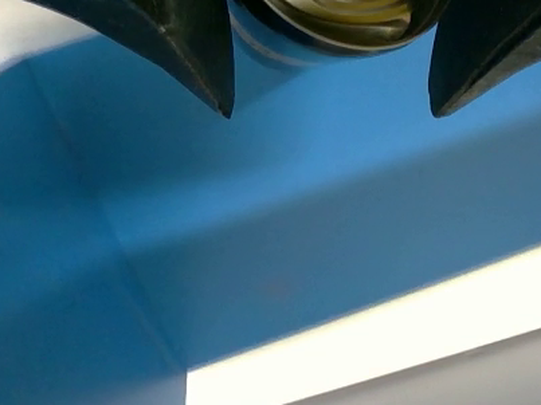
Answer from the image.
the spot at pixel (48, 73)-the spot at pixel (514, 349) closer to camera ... the spot at pixel (48, 73)
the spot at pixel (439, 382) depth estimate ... 0.35 m
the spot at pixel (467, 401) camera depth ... 0.33 m
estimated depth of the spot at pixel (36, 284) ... 0.18 m
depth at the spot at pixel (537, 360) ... 0.35 m
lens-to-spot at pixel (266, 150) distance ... 0.27 m
